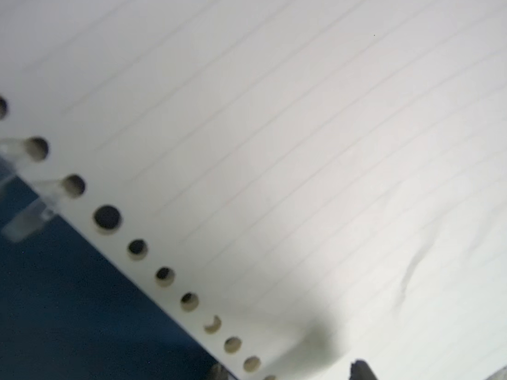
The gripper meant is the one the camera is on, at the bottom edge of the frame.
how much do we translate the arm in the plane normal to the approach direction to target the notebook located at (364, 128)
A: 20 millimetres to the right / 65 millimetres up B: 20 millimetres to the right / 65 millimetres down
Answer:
A: 20 millimetres to the right / 65 millimetres up
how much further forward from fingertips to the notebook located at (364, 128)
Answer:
20 millimetres
